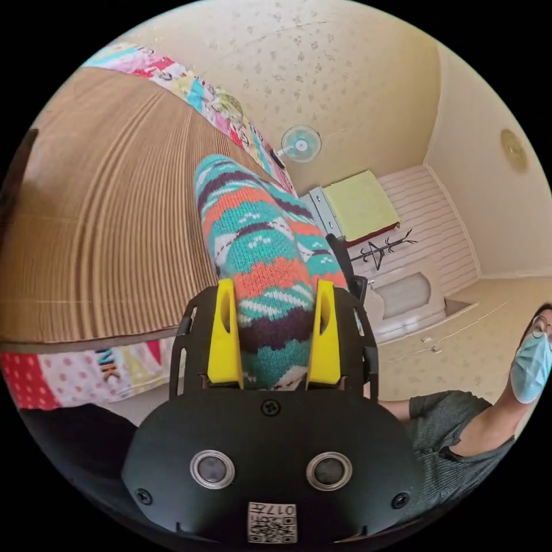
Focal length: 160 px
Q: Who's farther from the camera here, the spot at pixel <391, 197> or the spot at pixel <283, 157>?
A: the spot at pixel <391, 197>
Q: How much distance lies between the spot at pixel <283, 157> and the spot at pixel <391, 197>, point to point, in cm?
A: 229 centimeters
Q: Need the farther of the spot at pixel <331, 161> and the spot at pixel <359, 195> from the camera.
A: the spot at pixel <359, 195>
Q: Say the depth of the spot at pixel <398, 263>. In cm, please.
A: 238 centimeters
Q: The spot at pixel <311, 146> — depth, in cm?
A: 132 centimeters
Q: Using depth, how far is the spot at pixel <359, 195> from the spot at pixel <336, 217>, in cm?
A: 61 centimeters
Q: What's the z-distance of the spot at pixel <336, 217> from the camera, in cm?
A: 244 centimeters
